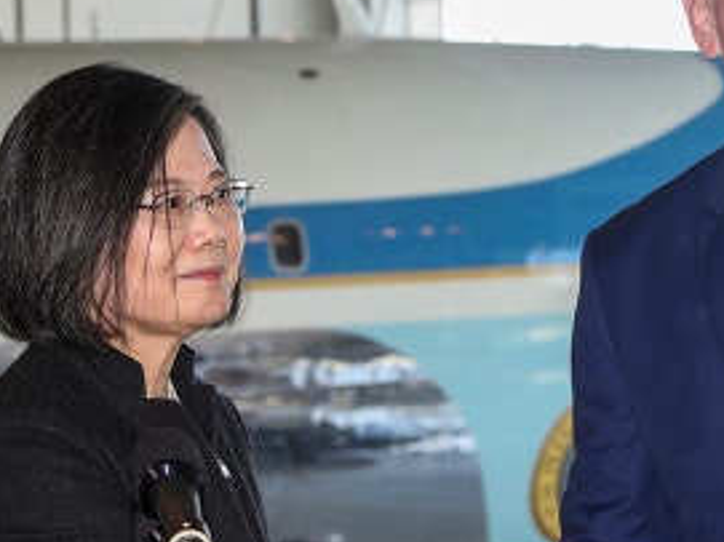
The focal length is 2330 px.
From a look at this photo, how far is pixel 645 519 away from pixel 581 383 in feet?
0.61

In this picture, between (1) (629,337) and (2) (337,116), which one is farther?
(2) (337,116)

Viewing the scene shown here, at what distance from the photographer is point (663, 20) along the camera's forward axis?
644 inches

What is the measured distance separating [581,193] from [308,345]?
123 centimetres

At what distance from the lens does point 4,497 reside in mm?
2358

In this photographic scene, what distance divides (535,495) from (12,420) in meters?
6.56

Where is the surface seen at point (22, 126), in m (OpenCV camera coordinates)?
(-0.36, -0.15, 2.53)

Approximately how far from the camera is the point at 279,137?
8.94m

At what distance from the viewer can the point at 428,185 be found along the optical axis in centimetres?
891

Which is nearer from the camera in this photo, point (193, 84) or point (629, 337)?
point (629, 337)

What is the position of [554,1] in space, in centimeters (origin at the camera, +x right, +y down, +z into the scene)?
(141, -198, 1700)

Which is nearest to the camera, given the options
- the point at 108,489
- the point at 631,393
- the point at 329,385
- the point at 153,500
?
the point at 153,500

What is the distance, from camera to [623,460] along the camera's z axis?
281 centimetres

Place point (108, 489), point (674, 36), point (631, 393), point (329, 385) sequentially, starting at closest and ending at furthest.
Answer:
1. point (108, 489)
2. point (631, 393)
3. point (329, 385)
4. point (674, 36)

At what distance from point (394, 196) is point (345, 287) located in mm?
405

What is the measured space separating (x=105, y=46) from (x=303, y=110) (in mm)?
1136

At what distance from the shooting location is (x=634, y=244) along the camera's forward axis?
9.53 ft

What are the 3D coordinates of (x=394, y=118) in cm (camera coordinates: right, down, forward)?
(13, -59, 908)

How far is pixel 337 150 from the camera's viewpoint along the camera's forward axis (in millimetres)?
8928

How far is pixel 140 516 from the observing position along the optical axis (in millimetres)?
1968

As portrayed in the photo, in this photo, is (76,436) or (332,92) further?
(332,92)

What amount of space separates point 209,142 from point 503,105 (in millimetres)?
6679

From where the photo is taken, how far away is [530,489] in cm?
886
